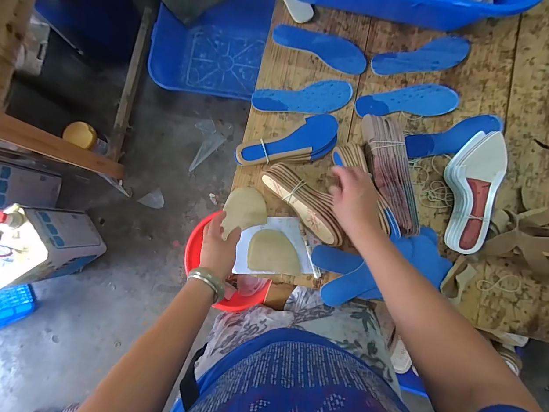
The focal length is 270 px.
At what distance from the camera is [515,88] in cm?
64.9

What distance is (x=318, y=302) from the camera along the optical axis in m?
0.641

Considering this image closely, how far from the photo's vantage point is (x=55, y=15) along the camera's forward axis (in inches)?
46.75

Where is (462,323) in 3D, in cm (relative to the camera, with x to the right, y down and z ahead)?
(21.3, 13.4, 30.6)

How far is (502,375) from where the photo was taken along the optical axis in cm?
26.3

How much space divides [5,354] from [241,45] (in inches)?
74.87

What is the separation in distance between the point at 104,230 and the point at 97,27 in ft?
3.319

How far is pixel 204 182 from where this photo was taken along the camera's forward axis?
1.376m

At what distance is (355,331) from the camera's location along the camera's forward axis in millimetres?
534

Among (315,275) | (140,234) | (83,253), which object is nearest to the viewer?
(315,275)

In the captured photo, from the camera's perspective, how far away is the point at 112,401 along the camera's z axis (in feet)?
0.953

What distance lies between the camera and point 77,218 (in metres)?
1.230

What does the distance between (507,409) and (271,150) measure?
527 mm

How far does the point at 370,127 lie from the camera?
0.592 m

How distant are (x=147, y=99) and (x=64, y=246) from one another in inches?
31.74

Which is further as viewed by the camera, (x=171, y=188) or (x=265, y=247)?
(x=171, y=188)

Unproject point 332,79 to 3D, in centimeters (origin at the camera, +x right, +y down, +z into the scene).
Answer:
(14.1, -30.7, 65.5)

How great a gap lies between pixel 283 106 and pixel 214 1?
1028 millimetres

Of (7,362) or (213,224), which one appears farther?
(7,362)

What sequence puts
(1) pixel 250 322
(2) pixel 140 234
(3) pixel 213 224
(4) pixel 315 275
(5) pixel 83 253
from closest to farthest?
(3) pixel 213 224, (4) pixel 315 275, (1) pixel 250 322, (5) pixel 83 253, (2) pixel 140 234

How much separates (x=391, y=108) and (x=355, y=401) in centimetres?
61.5

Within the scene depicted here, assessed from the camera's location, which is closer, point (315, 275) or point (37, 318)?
point (315, 275)

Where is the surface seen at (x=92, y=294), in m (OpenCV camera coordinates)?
(-0.871, 0.422, 1.288)
